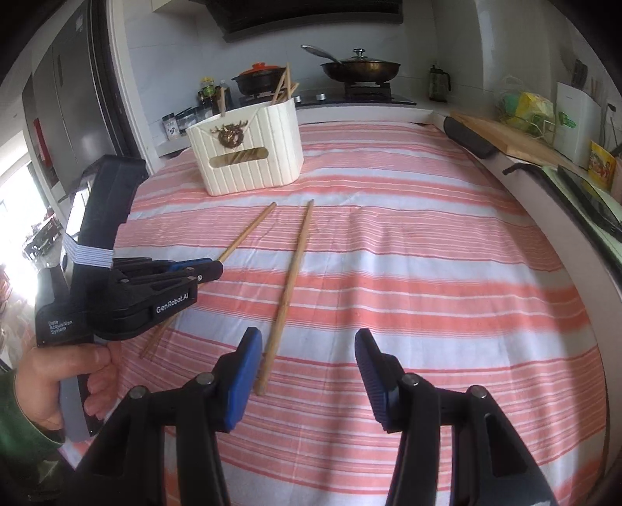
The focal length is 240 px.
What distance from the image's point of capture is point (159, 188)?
0.465 m

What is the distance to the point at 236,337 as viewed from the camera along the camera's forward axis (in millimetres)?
175

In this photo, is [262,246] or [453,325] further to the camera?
[262,246]

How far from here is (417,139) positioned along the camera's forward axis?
46.3cm

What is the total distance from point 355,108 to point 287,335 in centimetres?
69.4

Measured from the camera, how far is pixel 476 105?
1.826 ft

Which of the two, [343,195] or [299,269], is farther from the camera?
[343,195]

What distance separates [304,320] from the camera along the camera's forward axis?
0.180m

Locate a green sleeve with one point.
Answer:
(20, 440)

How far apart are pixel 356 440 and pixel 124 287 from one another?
0.543 ft

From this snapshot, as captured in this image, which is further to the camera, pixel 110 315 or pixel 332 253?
pixel 332 253

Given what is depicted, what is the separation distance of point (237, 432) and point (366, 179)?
333mm

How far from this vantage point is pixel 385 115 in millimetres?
587

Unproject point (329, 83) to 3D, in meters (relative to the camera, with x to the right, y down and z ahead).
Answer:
(0.114, -0.957, 0.960)

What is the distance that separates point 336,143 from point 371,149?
3.67 inches

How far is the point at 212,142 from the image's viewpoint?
0.973 feet

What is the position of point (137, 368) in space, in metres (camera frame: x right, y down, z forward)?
(-0.150, 0.088, 0.158)

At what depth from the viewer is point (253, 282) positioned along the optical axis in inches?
8.44
